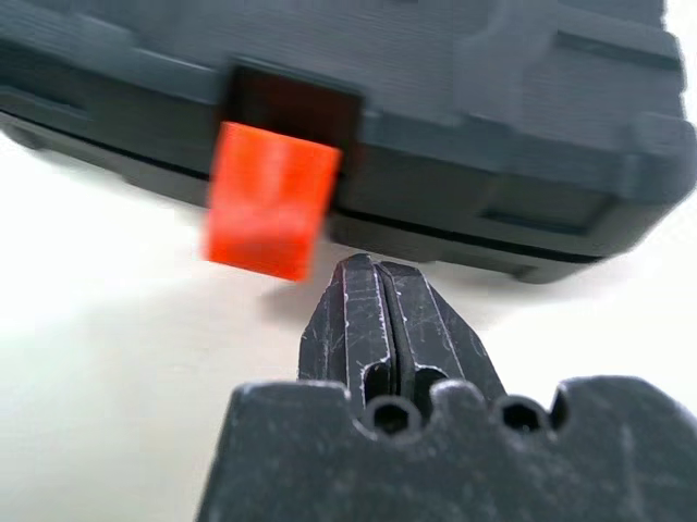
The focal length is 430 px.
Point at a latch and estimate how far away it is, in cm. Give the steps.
Position in the image: (272, 201)
Edge pixels: (250, 270), (282, 135)
Size in the image = sqrt((282 - 250)^2 + (270 - 135)^2) = 139 px
Physical size: about 3.2 cm
Distance from the camera = focal length * physical size / size in the image = 430 * 3.2 / 139 = 9.9 cm
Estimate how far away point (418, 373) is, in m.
0.062
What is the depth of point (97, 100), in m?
0.101
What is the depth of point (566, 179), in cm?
9.9
